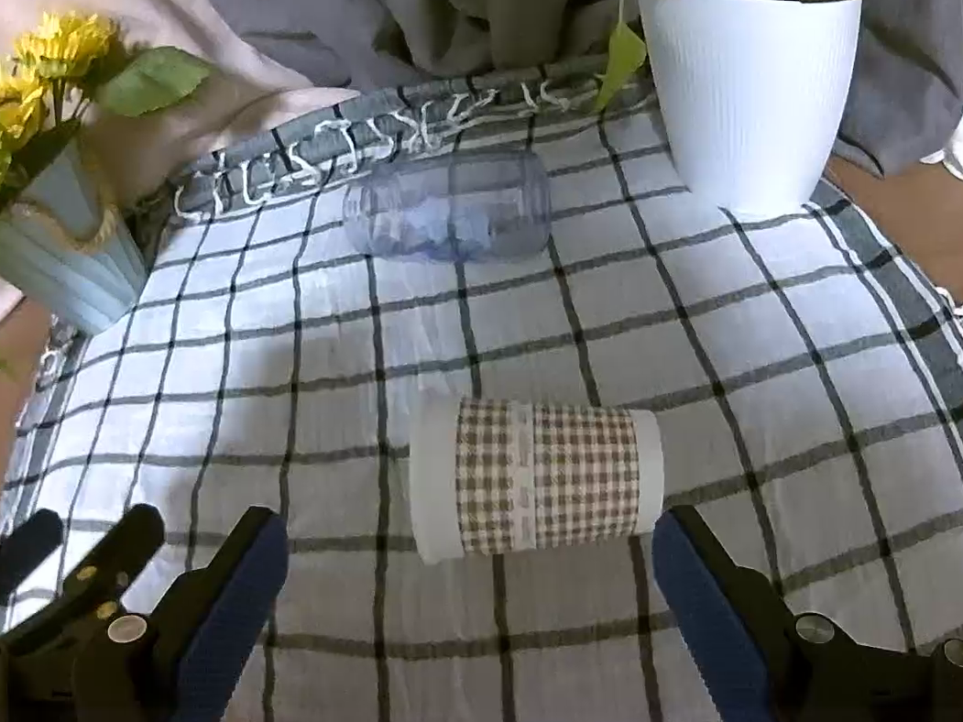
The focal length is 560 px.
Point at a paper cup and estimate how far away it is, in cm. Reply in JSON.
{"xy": [540, 490], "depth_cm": 19.7}
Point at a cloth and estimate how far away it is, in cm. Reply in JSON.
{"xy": [553, 696], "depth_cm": 19.5}
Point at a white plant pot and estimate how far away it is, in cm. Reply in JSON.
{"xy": [746, 92], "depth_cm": 25.4}
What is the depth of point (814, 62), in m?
0.227
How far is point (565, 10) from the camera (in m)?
0.393
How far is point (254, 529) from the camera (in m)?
0.098
